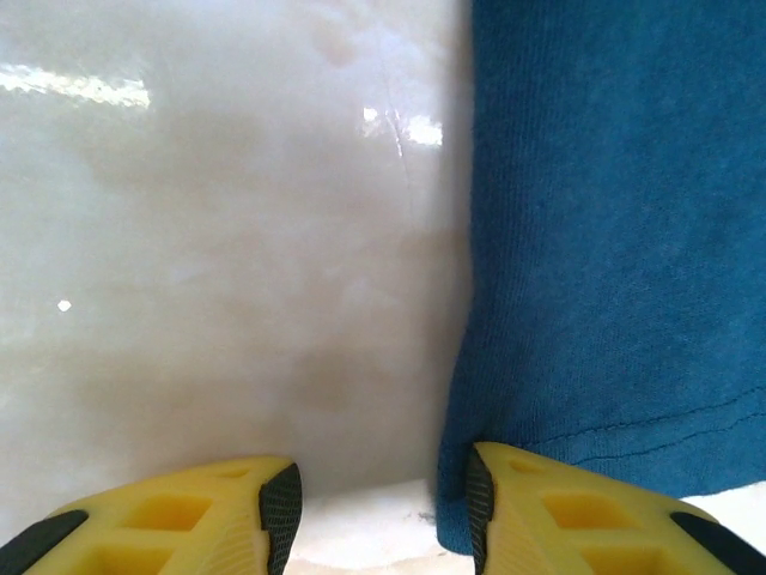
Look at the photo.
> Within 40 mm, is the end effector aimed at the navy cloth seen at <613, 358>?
Nope
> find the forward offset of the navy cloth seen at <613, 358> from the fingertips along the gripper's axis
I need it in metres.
0.009 m
